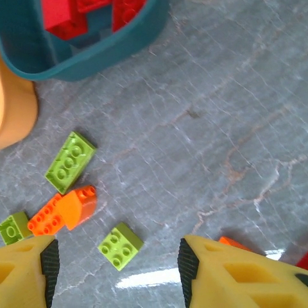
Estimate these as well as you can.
Still short of the small green lego at x=120, y=246 after the jaws advance 45 millimeters straight ahead?
Answer:
yes
How far do I need to slide sideways to line up with the small green lego at x=120, y=246? Report lengths in mm. A rough figure will do. Reply in plain English.
Answer:
The side-to-side move that centers the gripper on the small green lego at x=120, y=246 is 2 millimeters right.
Approach-axis distance from fingertips to the long green lego at x=70, y=161, please. Report lengths in mm. A rough figure will do. Reply in plain English.
Answer:
The forward distance from the fingertips along the approach axis to the long green lego at x=70, y=161 is 173 millimeters.
